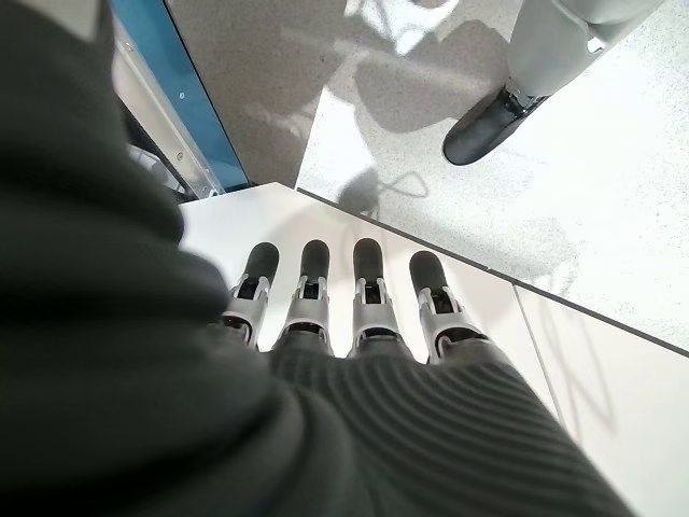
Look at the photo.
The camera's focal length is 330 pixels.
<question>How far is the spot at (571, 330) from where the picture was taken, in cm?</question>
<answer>41.9cm</answer>
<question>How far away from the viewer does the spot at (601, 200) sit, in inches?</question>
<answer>18.8in</answer>
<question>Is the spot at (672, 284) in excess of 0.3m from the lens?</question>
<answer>yes</answer>
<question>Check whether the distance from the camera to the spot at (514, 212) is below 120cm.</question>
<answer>yes</answer>
